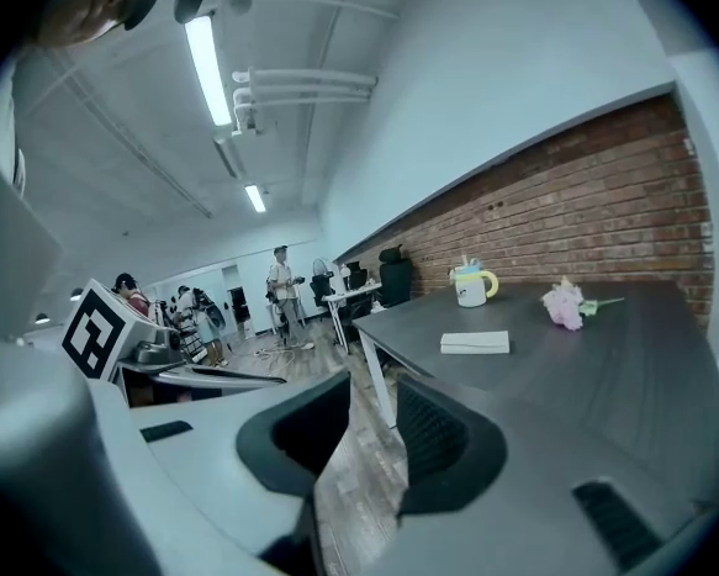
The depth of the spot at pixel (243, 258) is 440 centimetres.
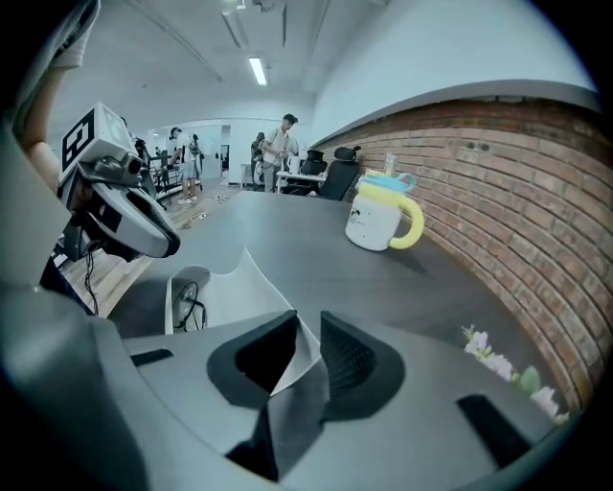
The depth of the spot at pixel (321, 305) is 18 centimetres.
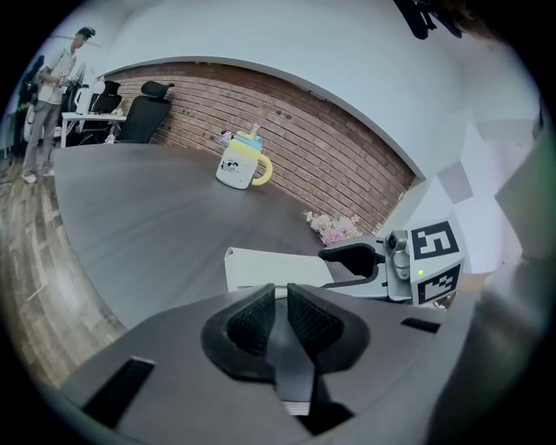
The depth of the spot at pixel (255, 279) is 13 centimetres.
